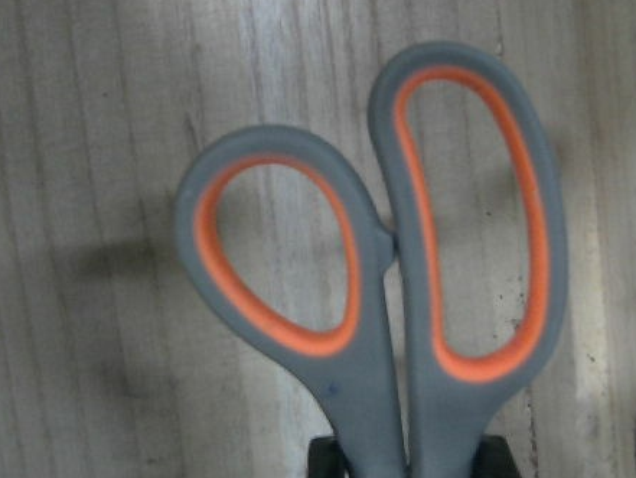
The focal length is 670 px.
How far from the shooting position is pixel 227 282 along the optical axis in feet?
0.43

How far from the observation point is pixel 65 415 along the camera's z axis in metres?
0.20

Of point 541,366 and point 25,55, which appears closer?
point 541,366

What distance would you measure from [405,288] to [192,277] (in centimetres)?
4.2

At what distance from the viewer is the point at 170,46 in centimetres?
19.4

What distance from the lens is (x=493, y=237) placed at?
0.20 meters

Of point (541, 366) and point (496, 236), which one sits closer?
point (541, 366)

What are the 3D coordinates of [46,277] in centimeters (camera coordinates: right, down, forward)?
(-7.9, 1.1, 20.2)

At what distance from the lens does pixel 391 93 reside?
0.444ft

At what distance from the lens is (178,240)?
130mm

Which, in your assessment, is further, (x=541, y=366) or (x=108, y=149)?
(x=108, y=149)

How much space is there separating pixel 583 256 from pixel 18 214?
6.22 inches

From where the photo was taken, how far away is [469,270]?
20.0cm

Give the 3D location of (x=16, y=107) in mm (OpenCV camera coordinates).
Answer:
(-86, -38, 197)

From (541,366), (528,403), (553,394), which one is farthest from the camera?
(528,403)

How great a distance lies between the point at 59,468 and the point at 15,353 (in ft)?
0.12

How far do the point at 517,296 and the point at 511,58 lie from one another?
0.232ft

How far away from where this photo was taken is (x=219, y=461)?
206 millimetres

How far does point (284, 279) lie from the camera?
0.662 ft

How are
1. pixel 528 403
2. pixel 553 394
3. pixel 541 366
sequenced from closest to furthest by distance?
pixel 541 366 → pixel 553 394 → pixel 528 403

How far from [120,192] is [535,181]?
0.394 feet

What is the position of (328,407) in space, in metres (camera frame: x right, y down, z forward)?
(0.002, 0.034, 0.134)
